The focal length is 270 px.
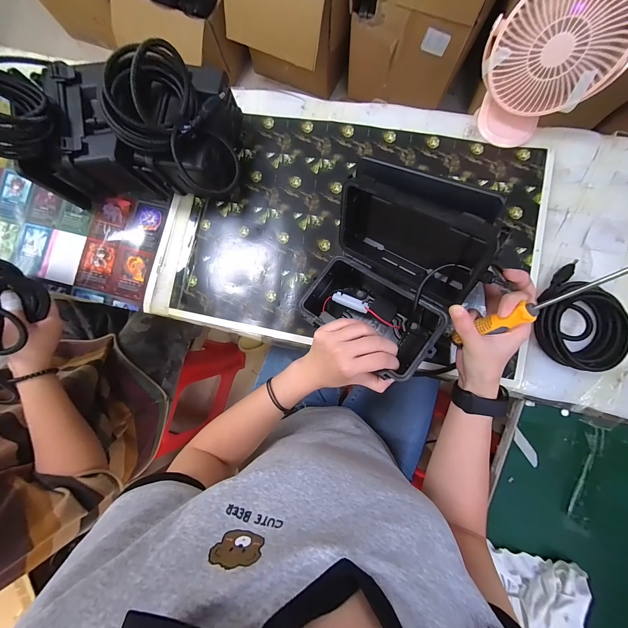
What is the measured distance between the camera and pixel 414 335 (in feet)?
1.281

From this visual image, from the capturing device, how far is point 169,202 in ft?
1.603

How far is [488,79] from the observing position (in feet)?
1.317

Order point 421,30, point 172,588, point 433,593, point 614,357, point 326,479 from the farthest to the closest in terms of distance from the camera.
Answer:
point 421,30
point 614,357
point 326,479
point 433,593
point 172,588

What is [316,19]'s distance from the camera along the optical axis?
2.968 feet

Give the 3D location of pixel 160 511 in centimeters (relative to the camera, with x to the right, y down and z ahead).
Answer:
(-13.4, 17.3, 23.5)

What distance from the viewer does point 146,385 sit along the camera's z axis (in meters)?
0.598

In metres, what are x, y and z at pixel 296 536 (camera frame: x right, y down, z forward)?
(-0.013, 0.166, 0.200)

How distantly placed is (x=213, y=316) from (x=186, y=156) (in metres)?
0.245

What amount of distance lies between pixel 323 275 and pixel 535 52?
407mm

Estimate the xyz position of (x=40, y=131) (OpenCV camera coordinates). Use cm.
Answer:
(-37.8, -25.2, 37.0)

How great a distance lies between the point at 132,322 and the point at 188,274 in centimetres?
29.5

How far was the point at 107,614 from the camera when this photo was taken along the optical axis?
15.0cm

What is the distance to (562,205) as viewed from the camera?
42.5 cm

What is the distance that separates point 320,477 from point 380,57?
1363 mm

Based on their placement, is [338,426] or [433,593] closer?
[433,593]

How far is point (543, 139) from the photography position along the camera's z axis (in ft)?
1.433

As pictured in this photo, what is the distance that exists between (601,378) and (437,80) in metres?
1.138

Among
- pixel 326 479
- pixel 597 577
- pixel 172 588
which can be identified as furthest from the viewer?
pixel 597 577

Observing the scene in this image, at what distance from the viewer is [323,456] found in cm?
27.6

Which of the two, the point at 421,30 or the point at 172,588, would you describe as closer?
the point at 172,588

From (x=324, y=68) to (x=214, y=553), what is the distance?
147.1cm

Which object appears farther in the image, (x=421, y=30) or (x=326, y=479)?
(x=421, y=30)
